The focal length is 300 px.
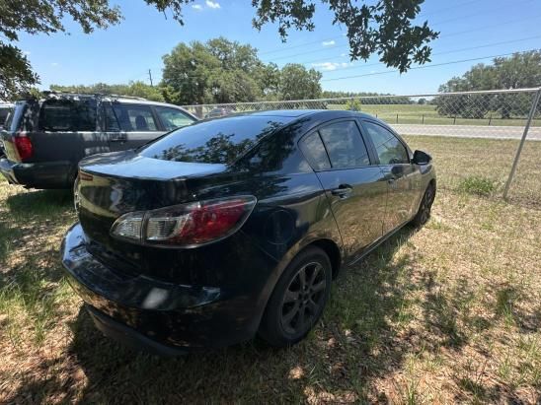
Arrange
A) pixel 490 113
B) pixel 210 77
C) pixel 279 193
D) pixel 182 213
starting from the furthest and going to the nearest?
pixel 210 77
pixel 490 113
pixel 279 193
pixel 182 213

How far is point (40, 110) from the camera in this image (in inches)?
175

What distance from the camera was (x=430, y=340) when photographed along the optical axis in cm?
221

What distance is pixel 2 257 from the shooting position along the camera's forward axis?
11.0ft

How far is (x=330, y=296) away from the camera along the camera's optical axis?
263cm

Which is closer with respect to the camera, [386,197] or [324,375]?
[324,375]

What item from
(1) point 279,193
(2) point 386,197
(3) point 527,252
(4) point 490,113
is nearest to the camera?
(1) point 279,193

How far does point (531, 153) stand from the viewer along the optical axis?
36.2 ft

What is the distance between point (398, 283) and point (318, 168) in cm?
158

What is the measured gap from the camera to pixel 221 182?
5.29 feet

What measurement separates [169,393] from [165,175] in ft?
4.13

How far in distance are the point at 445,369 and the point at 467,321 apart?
641mm

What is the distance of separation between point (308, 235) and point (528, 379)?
1676mm

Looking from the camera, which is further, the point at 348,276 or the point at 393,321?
the point at 348,276

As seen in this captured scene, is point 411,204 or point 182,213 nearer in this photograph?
point 182,213

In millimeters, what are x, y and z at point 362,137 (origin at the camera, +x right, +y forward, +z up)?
(869, 2820, 613)

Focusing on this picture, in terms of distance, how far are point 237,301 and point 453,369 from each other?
1546mm

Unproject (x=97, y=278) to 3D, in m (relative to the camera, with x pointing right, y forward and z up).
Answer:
(-0.95, 1.72, -0.42)

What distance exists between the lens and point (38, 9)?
177 inches

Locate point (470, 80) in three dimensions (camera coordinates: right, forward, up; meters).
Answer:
(22.76, 33.64, 13.94)

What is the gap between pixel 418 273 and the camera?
10.2 feet

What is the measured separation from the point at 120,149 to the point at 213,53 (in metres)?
61.6

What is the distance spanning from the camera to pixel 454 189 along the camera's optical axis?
6199 millimetres
